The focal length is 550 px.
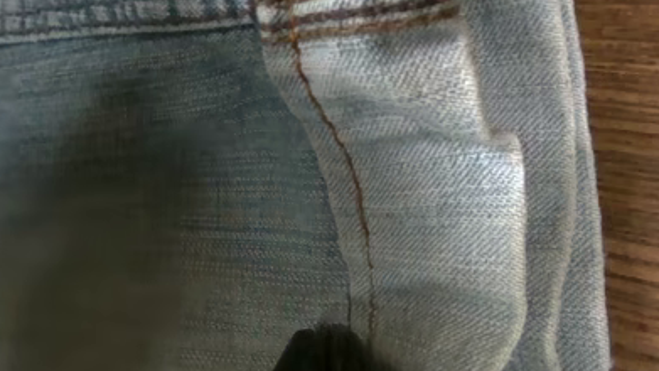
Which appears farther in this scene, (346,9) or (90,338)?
(90,338)

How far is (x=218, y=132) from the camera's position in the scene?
115mm

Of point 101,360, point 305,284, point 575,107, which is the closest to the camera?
point 575,107

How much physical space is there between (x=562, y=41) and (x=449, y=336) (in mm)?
48

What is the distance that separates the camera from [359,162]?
0.315 feet

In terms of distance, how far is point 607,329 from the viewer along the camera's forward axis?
3.27 inches

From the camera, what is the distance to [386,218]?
0.306 ft

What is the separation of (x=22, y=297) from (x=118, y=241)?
0.116 feet

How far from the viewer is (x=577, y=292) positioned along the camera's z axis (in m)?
0.082

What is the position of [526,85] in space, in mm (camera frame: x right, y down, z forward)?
(30, -15, 81)

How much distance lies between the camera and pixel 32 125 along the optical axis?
5.46 inches

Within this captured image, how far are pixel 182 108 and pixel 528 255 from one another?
76mm

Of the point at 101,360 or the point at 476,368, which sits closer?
the point at 476,368

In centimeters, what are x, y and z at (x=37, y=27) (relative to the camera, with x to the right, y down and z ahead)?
(-7.3, -3.9, 13.5)

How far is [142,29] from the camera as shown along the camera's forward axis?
0.118m

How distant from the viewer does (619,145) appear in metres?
0.086

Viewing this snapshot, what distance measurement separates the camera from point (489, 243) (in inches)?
3.23

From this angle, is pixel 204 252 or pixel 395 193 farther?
pixel 204 252

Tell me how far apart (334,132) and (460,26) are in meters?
0.029

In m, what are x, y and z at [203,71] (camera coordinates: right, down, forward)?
(-0.026, -0.024, 0.114)

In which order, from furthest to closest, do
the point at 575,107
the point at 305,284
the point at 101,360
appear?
the point at 101,360 > the point at 305,284 > the point at 575,107

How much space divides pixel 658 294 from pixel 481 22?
0.048 metres

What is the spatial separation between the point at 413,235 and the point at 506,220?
1.5cm
